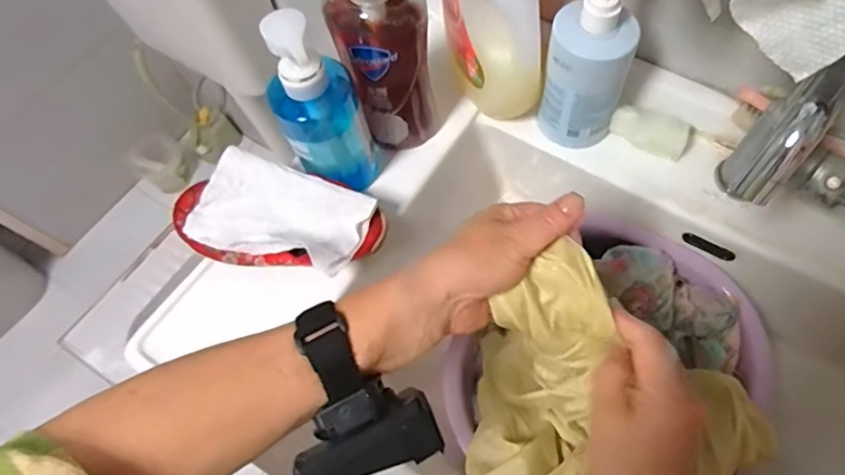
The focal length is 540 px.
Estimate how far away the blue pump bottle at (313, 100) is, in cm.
44.8
